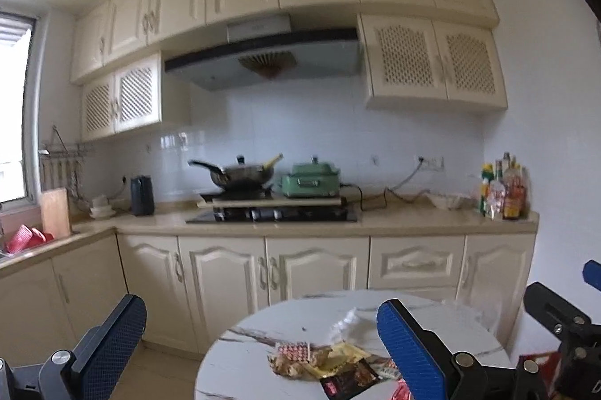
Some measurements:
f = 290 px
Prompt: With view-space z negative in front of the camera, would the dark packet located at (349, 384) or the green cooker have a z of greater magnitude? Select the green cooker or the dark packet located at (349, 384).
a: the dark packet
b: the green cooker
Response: b

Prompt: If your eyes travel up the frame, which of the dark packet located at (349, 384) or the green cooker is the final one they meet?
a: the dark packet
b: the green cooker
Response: b

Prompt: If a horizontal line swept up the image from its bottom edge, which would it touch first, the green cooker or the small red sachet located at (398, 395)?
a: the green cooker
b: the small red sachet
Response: b

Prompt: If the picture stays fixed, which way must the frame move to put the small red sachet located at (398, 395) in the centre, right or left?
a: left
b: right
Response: b

